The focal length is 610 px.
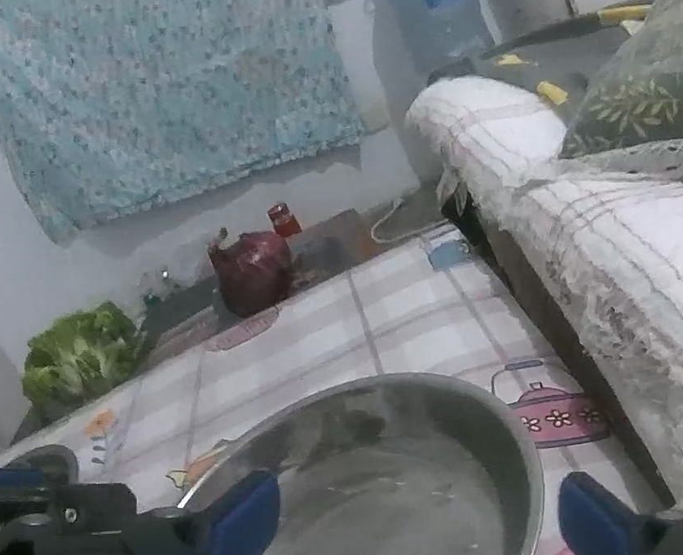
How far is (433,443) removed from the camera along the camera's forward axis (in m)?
0.278

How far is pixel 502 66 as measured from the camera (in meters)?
0.681

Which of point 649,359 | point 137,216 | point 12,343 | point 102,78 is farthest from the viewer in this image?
point 137,216

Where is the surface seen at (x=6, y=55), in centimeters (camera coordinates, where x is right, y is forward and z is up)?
(-122.7, 186.4, 82.7)

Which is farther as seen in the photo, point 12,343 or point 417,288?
point 12,343

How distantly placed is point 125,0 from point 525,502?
2107mm

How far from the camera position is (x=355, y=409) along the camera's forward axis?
1.009 feet

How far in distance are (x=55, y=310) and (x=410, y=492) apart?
2.046 metres

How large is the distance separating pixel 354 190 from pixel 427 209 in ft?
0.997

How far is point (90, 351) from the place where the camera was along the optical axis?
0.705m

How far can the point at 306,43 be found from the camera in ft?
6.334

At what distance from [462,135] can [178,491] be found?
1.228 ft

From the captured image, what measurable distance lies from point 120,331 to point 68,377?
0.095 metres

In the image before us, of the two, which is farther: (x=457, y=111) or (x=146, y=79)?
(x=146, y=79)

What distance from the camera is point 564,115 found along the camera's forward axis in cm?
48.8

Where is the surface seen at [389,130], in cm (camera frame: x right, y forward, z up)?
(16.0, 208.1, 51.4)

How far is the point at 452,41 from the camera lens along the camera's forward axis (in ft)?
5.667

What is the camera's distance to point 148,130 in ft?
6.594

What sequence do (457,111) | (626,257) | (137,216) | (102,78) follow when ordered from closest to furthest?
(626,257), (457,111), (102,78), (137,216)

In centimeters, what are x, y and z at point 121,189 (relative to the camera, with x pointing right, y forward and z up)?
(-78.4, 205.2, 32.2)

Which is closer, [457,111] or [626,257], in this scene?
[626,257]

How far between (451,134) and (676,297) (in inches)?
13.73

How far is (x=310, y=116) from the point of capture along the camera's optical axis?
2.021 m
